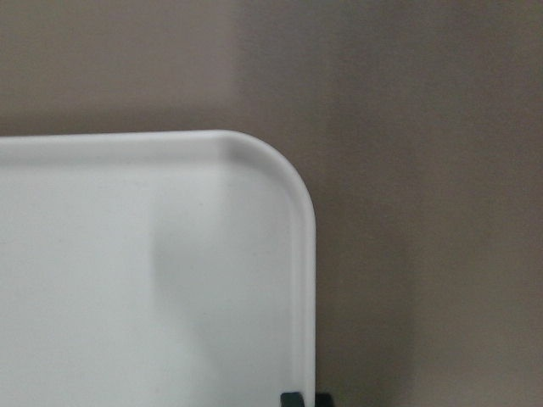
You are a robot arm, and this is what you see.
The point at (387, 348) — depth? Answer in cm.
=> Close to 16.4 cm.
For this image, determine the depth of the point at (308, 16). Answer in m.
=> Somewhere near 0.156 m.
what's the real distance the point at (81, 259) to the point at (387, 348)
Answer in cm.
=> Roughly 13.7 cm.
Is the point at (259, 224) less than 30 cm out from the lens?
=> yes
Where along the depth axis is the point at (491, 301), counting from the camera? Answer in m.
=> I'd estimate 0.158 m.
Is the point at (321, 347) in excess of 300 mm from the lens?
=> no
